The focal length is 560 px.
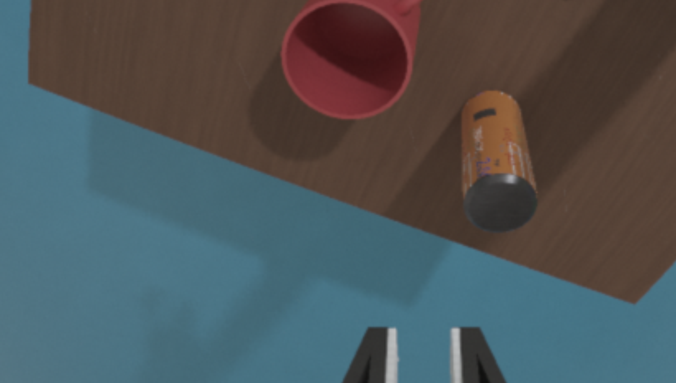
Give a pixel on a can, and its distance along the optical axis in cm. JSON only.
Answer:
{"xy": [497, 164], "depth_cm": 37.8}

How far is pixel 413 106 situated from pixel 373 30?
0.264ft

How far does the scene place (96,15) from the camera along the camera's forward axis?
0.490m

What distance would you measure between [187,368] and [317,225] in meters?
1.022

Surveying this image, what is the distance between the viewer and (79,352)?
7.412 feet

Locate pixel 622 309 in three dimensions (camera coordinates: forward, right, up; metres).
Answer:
(1.580, 0.884, -0.375)

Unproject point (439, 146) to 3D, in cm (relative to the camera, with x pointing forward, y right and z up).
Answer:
(51.5, 9.4, 4.2)

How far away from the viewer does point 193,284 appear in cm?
181.6

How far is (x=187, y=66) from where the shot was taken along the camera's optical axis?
1.670 feet

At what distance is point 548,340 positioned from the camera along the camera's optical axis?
1715 mm

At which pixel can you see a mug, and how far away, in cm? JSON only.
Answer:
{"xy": [356, 40], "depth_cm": 46.2}

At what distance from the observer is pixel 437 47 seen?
17.98 inches

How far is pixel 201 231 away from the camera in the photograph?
1658 millimetres

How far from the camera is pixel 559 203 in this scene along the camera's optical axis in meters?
0.530
